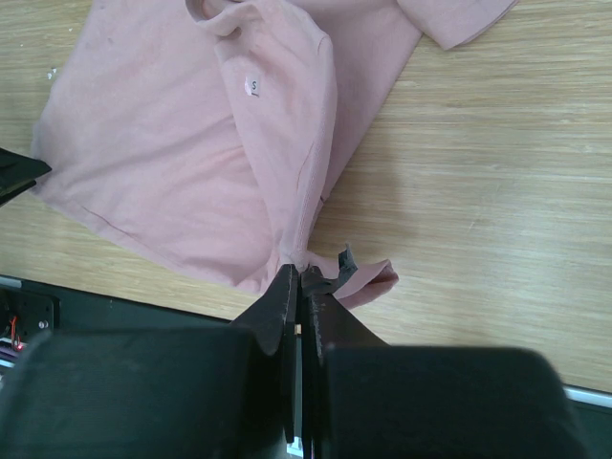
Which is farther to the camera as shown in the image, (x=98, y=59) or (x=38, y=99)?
(x=38, y=99)

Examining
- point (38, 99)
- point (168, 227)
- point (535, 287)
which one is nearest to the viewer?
point (535, 287)

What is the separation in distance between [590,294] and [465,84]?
0.19 meters

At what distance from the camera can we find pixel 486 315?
1.039ft

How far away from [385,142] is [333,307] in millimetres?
258

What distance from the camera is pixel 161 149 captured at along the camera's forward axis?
1.322 ft

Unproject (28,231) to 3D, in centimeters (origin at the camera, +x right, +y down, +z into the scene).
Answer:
(-36.6, 0.4, 48.5)

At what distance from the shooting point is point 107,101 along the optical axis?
0.42 m

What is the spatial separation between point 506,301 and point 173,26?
16.32 inches

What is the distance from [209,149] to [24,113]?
0.918 feet

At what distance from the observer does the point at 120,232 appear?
434 mm

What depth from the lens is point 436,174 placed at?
31.9cm

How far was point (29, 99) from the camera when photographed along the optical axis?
0.46m

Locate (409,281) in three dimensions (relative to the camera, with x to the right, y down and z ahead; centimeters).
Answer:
(9.2, 4.7, 33.5)

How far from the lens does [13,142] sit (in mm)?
478

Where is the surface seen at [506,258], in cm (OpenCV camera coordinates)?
(16.5, 2.5, 30.8)

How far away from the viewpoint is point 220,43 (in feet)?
1.14

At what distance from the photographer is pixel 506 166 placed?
11.87 inches

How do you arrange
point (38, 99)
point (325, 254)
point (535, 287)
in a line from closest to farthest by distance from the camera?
point (535, 287) < point (325, 254) < point (38, 99)

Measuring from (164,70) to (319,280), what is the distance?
1.184 feet

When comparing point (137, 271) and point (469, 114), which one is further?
point (137, 271)

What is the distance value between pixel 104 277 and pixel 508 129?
0.46m

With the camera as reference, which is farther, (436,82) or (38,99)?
(38,99)
